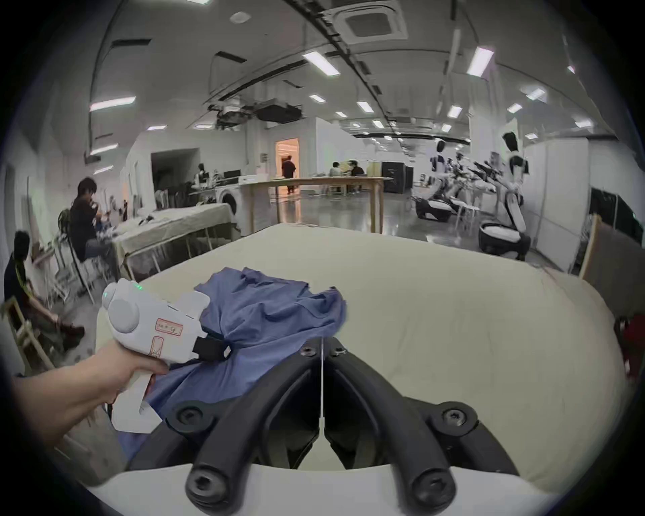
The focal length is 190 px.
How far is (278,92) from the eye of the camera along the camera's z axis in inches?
209.03

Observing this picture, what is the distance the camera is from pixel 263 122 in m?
6.417

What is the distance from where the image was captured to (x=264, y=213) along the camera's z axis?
273.2 cm

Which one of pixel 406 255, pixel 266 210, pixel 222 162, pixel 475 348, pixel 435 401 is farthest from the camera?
pixel 222 162

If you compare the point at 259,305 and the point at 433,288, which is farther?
the point at 433,288

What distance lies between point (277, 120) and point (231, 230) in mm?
6399

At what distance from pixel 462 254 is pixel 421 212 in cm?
290.2

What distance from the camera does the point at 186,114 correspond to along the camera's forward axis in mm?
4203

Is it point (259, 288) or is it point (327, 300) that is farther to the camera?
point (259, 288)

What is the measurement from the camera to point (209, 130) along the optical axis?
5.206 meters

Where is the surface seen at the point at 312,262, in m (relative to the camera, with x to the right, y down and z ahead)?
(-0.036, 0.016, 0.676)

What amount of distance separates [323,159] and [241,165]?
3.374m

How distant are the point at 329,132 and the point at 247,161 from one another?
3597mm

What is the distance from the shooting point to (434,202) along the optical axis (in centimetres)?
301.2

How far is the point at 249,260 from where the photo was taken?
2.349 feet

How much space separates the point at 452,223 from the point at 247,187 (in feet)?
11.701

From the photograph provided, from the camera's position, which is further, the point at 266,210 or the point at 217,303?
the point at 266,210

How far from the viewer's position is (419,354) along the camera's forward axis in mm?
293

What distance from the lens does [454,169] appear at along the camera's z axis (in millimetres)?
2760

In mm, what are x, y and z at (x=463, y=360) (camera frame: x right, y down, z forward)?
(260, 190, 256)

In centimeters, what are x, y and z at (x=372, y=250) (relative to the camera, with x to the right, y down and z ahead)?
(20.5, -3.4, 76.9)

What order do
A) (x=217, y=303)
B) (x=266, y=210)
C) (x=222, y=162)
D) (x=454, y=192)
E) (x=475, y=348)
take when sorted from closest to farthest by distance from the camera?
(x=475, y=348), (x=217, y=303), (x=266, y=210), (x=454, y=192), (x=222, y=162)

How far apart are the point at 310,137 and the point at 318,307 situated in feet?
24.113
